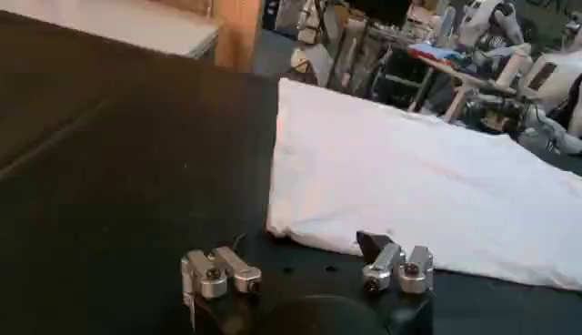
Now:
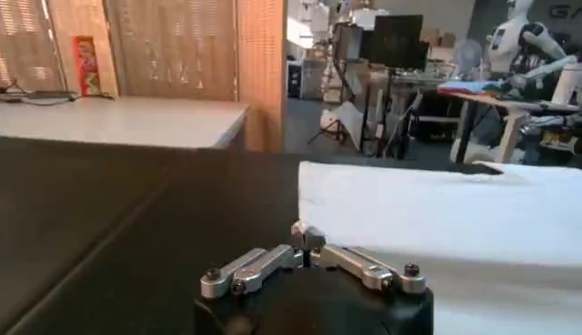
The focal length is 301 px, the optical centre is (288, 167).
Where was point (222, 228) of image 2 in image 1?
[194, 123]
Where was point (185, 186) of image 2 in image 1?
[160, 85]
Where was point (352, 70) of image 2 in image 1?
[331, 12]
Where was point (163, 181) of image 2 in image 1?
[137, 77]
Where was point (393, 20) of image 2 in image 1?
out of view
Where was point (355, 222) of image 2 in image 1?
[306, 138]
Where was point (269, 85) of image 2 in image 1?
[247, 6]
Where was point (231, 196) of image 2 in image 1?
[202, 101]
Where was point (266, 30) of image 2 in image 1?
out of view
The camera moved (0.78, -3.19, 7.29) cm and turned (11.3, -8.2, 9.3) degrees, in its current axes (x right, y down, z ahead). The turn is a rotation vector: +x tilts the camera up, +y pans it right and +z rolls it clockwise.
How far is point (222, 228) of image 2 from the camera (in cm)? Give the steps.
Same point in image 1: (194, 123)
Lens distortion: small
Corrected for the turn = (194, 123) rotated by (-11.3, 8.2, -9.3) degrees = (239, 195)
Shift in y = 195 - 228 = -33 px
Pixels from centre = 195 - 167 = 28 px
Depth = (focal length * move down - pixels from centre * move ahead) / shift = (301 * (-3.19) - 28 * 7.29) / (-33) = (-960.19 - 204.12) / (-33) = -1164.31 / (-33) = 35.3 cm
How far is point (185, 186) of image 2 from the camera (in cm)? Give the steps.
Same point in image 1: (160, 85)
Lens distortion: small
Corrected for the turn = (160, 85) rotated by (-11.3, 8.2, -9.3) degrees = (205, 165)
Shift in y = 165 - 186 = -21 px
Pixels from centre = 165 - 167 = -2 px
Depth = (focal length * move down - pixels from centre * move ahead) / shift = (301 * (-3.19) - (-2) * 7.29) / (-21) = (-960.19 - (-14.58)) / (-21) = -945.61 / (-21) = 45.0 cm
